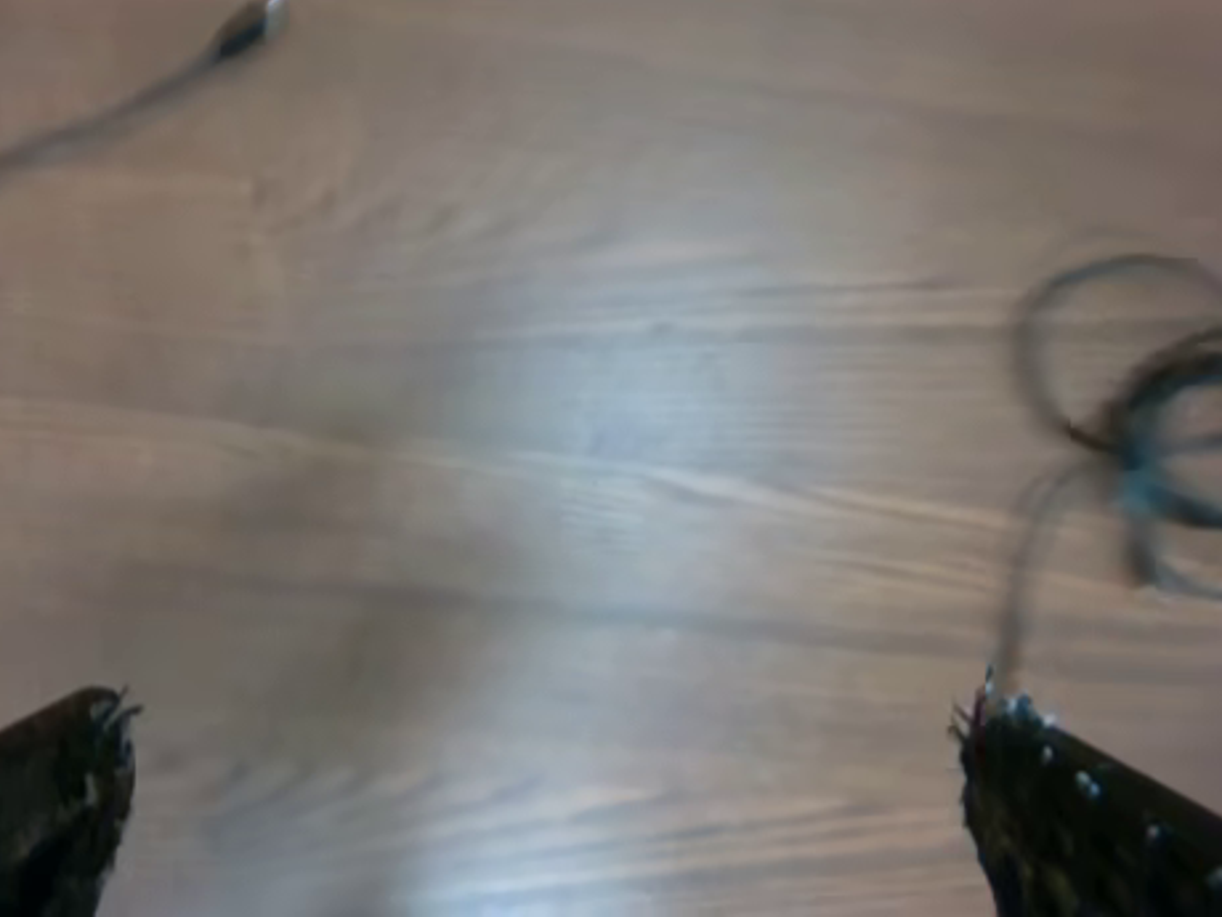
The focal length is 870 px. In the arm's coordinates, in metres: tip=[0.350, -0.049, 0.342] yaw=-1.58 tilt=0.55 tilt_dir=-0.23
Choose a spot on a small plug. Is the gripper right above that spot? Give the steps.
Small plug: pixel (256, 22)
Where the gripper would land: (469, 558)
Gap right in the picture ≈ -0.113 m
Gap up in the picture ≈ 0.270 m
Picture right, in the arm's axes = (cos(yaw), sin(yaw)) = (cos(-1.58), sin(-1.58)) = (-0.009, -1.000)
Picture up, in the arm's axes = (-sin(yaw), cos(yaw)) = (1.000, -0.009)
Move = gap right × picture right + gap up × picture up = -0.113 × (-0.009, -1.000) + 0.270 × (1.000, -0.009) = (0.271, 0.111) m
New position = tip + move = (0.350, -0.049) + (0.271, 0.111) = (0.621, 0.062) m
Length of the move = √(0.271² + 0.111²) = 0.293 m
Lined up (within 0.02 m)? 0.293 ≥ 0.02, so no
